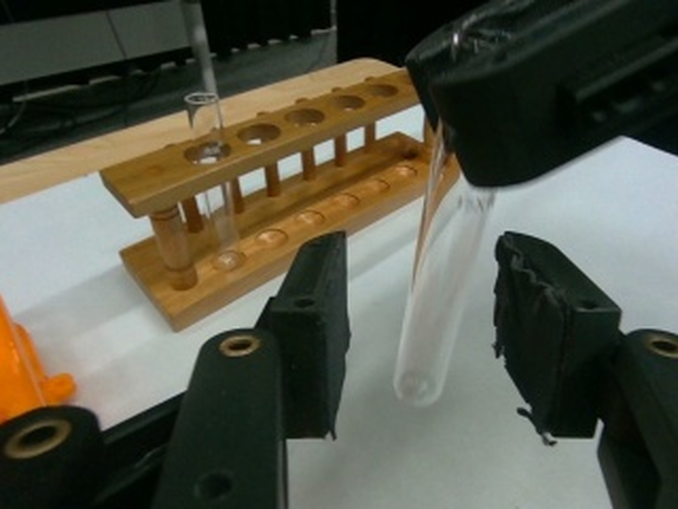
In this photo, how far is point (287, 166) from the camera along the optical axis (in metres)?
0.382

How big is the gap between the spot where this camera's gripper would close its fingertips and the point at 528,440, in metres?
0.139

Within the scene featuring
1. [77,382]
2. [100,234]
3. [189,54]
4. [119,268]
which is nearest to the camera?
[77,382]

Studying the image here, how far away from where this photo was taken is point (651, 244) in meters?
0.304

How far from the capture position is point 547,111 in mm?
72

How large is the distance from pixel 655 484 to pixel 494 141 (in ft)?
0.182

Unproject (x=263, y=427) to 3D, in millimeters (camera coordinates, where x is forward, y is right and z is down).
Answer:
(57, -9, 21)

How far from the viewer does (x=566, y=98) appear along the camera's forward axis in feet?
0.231

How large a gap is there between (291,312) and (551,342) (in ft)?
0.144

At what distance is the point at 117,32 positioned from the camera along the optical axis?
1564 mm

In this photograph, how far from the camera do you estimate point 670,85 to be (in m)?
0.070

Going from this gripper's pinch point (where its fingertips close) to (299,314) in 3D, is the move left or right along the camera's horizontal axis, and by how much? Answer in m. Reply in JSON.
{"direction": "left", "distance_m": 0.026}

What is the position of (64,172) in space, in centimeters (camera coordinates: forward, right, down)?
(41.5, -23.3, -7.0)

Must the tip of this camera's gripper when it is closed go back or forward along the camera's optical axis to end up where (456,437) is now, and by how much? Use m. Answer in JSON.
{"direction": "forward", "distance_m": 0.095}

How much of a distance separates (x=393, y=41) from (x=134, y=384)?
1.263m

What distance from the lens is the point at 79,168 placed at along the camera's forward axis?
0.421m

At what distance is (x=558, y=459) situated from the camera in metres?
0.198

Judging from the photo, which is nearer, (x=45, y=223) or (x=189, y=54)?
(x=45, y=223)

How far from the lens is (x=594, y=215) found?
1.087 ft

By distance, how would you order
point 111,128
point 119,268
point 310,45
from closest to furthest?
1. point 119,268
2. point 111,128
3. point 310,45

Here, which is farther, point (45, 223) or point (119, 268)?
point (45, 223)

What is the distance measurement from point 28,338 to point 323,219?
17.1 centimetres

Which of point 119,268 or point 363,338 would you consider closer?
point 363,338

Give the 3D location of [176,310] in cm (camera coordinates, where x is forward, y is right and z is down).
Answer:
(25.0, -8.4, 2.9)

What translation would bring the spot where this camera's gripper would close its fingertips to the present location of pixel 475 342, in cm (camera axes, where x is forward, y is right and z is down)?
(13.5, 5.5, 4.1)

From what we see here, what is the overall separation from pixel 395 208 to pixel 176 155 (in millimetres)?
161

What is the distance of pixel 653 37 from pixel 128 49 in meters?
1.842
